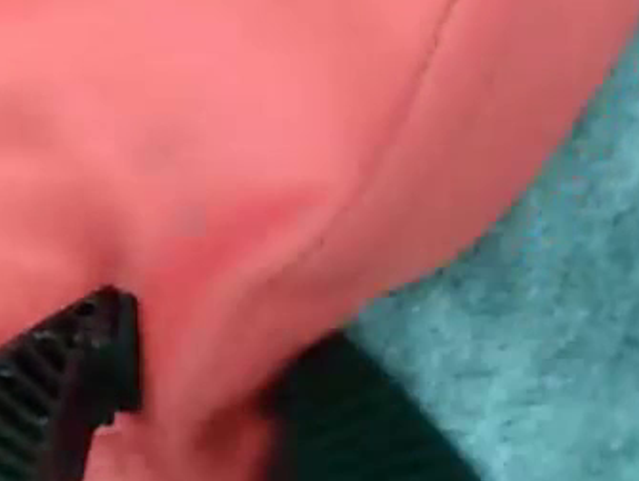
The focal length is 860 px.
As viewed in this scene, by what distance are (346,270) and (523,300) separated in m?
0.030

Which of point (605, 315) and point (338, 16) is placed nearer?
point (338, 16)

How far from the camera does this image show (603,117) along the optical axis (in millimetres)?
117

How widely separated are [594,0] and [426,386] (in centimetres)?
5.9

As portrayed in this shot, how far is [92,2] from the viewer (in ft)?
0.343

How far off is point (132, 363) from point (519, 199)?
0.186 feet

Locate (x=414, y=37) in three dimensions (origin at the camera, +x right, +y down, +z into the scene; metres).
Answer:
(0.011, -0.024, 0.104)

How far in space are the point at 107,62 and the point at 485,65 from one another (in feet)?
0.151

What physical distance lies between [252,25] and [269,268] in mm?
30

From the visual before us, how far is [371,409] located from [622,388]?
0.158 feet

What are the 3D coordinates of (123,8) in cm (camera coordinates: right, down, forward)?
(-2.4, -2.9, 10.5)

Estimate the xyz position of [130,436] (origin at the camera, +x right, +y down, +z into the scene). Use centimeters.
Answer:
(-2.7, 2.8, 12.4)

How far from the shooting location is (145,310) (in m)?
0.119

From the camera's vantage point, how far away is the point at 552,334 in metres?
0.131

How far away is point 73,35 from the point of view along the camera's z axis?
105 millimetres

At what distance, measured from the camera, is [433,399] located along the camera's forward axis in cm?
13.4

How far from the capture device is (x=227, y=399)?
0.380 ft

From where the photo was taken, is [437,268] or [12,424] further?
[437,268]

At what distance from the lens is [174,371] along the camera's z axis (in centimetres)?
11.4

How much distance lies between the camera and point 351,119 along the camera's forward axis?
4.21 inches

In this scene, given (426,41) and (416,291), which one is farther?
(416,291)
